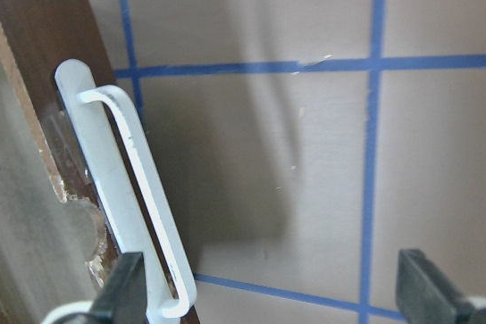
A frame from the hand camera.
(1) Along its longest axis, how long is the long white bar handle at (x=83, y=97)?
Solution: I'd say 18.0 centimetres.
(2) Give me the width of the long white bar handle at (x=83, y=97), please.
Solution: My estimate is 4.0 centimetres.
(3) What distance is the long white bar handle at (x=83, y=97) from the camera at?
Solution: 25.5 centimetres.
